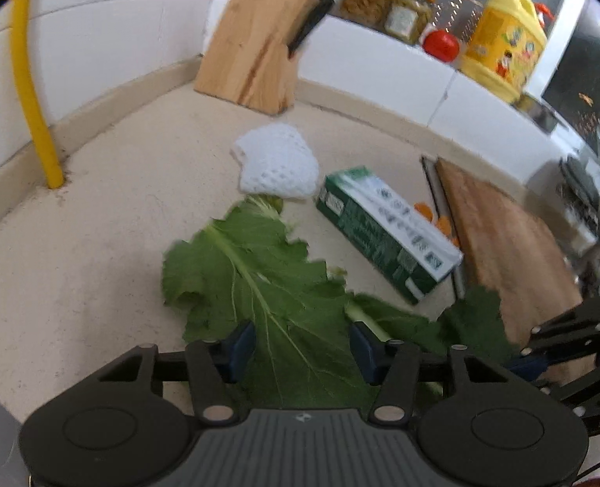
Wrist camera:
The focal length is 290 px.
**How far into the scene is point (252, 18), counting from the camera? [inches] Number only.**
12.2

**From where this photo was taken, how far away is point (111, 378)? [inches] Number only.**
2.8

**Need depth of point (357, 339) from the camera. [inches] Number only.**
4.8

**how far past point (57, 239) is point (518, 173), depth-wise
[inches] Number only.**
12.0

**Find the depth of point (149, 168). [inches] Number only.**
10.2

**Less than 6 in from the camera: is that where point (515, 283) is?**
No

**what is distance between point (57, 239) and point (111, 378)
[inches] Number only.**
7.0

